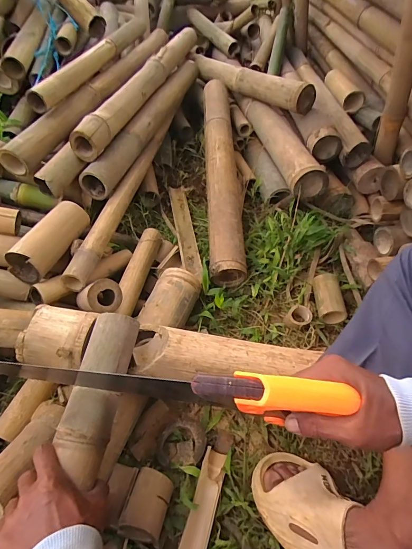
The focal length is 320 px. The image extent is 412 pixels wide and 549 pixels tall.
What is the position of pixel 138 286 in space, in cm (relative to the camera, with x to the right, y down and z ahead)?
(-13.8, 2.4, 65.3)

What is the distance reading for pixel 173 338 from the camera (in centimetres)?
46.5

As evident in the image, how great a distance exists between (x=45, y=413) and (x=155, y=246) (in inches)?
15.23

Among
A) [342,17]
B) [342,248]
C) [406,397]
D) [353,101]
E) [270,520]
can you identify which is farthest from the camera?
[342,17]

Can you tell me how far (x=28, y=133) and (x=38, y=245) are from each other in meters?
0.305

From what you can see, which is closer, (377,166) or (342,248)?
(342,248)

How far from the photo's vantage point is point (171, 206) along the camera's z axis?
92.7 cm

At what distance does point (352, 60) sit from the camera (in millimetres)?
1136

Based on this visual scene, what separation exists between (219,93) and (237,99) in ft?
0.554

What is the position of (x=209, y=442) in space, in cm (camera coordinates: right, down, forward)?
(0.6, 27.5, 52.6)

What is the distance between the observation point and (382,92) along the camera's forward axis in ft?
3.150

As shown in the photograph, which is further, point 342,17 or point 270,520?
point 342,17

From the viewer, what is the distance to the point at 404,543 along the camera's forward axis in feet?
1.123

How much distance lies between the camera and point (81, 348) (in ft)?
1.464

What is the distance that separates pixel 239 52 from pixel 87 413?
4.846 ft

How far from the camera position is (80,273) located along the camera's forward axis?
58.5cm

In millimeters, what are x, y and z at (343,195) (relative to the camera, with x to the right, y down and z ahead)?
(369, -212, 866)

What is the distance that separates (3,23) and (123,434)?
1256 mm

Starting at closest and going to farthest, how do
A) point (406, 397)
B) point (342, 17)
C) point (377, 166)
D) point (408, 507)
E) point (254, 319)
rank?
point (406, 397) < point (408, 507) < point (254, 319) < point (377, 166) < point (342, 17)

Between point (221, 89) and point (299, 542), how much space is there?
1.163 m

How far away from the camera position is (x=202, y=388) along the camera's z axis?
302 millimetres

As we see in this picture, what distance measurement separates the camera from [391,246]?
68.1cm

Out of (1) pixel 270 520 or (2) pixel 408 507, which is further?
(1) pixel 270 520
